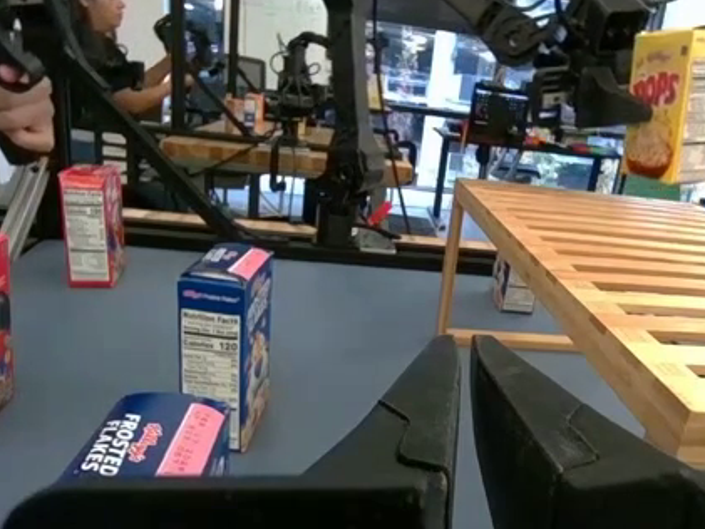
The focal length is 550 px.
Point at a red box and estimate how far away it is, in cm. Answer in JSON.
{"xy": [92, 218], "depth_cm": 55.1}
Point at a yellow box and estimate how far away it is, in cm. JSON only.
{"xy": [680, 71], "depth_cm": 44.0}
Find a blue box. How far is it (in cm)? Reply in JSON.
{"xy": [159, 439], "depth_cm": 17.8}
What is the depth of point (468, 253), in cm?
81.1
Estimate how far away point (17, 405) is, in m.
0.376
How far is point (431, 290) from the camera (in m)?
0.710
